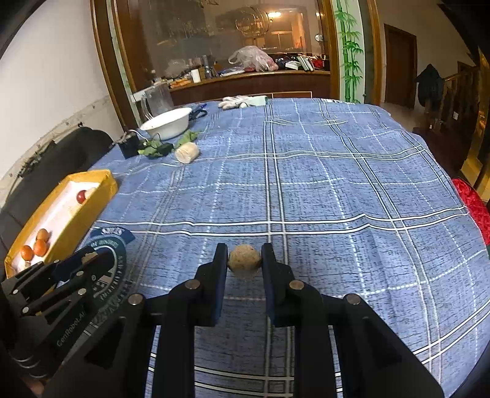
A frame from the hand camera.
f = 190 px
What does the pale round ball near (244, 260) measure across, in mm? 21 millimetres.
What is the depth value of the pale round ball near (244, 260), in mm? 110 millimetres.
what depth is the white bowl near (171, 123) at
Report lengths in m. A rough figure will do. 0.41 metres.
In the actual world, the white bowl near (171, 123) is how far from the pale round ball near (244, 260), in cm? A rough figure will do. 42 centimetres.
